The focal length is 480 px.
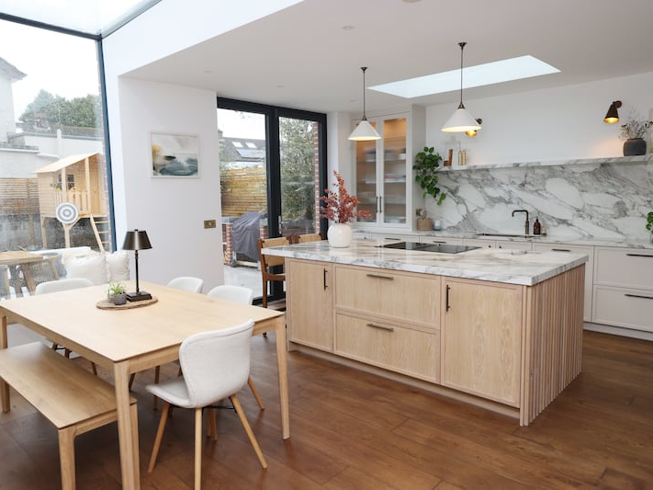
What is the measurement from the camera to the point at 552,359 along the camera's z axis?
314cm

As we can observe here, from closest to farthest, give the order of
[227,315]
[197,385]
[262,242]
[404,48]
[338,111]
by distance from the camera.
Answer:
1. [197,385]
2. [227,315]
3. [404,48]
4. [262,242]
5. [338,111]

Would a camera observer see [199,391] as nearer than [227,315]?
Yes

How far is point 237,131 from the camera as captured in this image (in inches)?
229

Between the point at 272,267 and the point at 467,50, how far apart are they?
128 inches

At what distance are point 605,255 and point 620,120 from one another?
4.79ft

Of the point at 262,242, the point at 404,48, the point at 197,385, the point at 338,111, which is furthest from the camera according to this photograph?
the point at 338,111

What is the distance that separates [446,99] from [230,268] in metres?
3.37

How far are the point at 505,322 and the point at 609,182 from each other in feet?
10.2

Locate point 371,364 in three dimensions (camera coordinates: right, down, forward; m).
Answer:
(0.34, 0.91, 3.69)

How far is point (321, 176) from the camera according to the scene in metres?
6.70

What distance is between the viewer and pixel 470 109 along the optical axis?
6.03 m

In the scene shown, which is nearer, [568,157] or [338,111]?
[568,157]

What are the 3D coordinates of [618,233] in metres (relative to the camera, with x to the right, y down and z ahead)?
(3.06, -0.13, 5.07)

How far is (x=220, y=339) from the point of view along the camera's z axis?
2198 millimetres

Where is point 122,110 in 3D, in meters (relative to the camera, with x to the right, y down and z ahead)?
(-1.89, -1.24, 4.50)

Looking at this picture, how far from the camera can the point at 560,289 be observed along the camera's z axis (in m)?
3.15

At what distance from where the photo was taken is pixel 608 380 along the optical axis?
3.56m

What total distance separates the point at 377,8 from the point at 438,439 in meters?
2.59

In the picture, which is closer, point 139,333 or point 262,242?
point 139,333

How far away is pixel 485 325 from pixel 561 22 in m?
2.10

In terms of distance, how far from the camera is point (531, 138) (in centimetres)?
556

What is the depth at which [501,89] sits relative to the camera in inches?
211
